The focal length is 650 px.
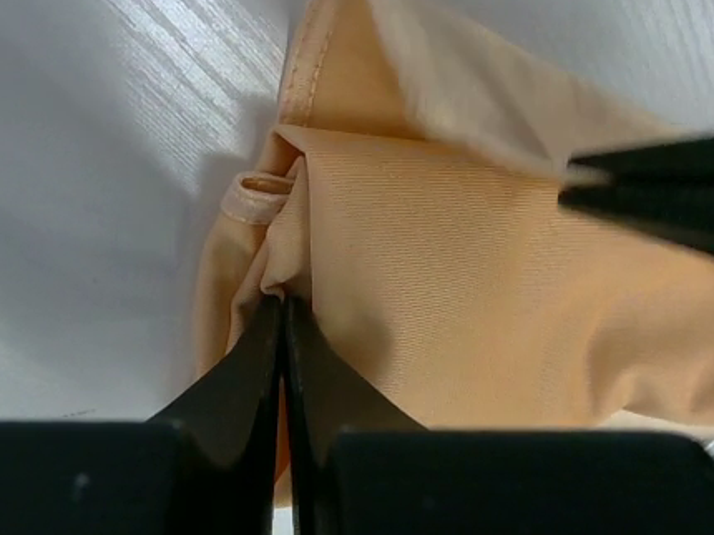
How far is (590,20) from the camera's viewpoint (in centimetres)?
16.1

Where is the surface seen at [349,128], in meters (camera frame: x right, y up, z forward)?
(-0.002, 0.029, 0.138)

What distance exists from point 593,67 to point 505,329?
70 mm

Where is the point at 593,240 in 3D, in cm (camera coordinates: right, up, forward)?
(5.7, 0.7, 16.3)

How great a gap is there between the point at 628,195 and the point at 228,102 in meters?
0.08

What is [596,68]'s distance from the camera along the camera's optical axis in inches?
6.64

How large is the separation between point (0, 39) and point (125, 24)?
0.02 m

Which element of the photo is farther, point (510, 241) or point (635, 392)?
point (635, 392)

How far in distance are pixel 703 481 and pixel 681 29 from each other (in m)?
0.17

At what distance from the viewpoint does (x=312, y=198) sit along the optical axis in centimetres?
12.5

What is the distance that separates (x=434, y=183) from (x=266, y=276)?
0.04 metres

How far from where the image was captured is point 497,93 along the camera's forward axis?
148 mm

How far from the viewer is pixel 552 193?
15.2cm

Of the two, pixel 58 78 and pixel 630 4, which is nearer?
pixel 58 78

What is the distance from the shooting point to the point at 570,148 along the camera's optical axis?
16.1 centimetres

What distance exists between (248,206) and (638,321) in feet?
0.38

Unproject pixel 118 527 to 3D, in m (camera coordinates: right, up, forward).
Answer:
(-0.011, -0.012, 0.031)

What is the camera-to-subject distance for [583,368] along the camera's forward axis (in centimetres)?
18.2

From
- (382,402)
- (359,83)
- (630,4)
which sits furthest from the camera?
(630,4)

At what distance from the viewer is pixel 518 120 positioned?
15.1 cm

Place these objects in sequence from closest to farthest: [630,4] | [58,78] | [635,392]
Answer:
[58,78] → [630,4] → [635,392]

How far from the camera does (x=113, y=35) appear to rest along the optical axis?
0.11 m

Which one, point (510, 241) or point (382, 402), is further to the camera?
point (510, 241)
